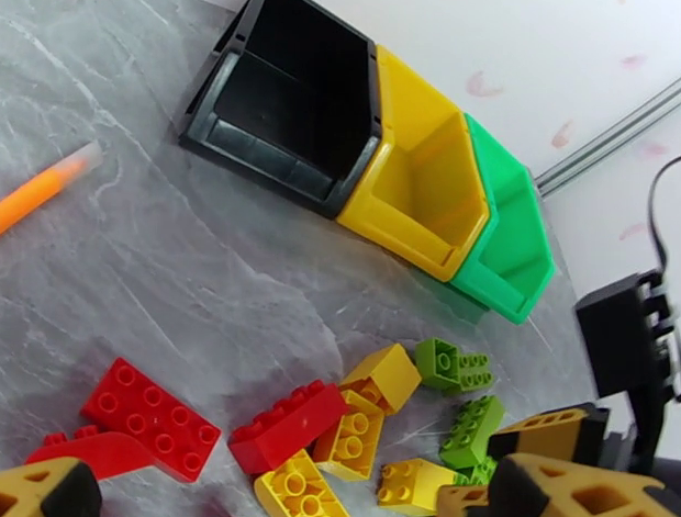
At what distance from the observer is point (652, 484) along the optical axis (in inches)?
2.62

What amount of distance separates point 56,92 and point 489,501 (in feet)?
1.04

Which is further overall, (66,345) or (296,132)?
(296,132)

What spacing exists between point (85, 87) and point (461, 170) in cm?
32.0

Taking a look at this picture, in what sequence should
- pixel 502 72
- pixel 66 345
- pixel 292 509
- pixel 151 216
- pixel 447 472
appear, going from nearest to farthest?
1. pixel 66 345
2. pixel 292 509
3. pixel 151 216
4. pixel 447 472
5. pixel 502 72

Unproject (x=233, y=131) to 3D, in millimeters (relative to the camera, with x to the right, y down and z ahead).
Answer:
(-66, -80, 276)

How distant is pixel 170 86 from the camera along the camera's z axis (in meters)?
0.31

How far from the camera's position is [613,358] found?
0.530 ft

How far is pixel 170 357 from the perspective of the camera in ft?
0.76

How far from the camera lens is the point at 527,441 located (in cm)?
23.9

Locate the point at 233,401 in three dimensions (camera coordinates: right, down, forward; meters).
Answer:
(-0.059, 0.080, 0.244)

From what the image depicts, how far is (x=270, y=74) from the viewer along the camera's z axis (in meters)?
0.40

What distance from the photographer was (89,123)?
0.26m

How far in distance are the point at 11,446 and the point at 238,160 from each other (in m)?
0.21

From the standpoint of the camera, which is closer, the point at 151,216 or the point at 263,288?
the point at 151,216

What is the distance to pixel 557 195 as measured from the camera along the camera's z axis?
2.598 ft

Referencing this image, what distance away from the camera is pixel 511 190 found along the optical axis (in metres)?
0.51

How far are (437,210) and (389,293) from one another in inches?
3.85

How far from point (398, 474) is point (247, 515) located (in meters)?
0.10

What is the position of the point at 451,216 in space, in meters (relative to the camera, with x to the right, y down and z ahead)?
(0.097, -0.036, 0.395)

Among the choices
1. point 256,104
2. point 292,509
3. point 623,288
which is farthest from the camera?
point 256,104

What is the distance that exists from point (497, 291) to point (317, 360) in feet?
0.65

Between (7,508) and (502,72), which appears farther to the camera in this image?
(502,72)
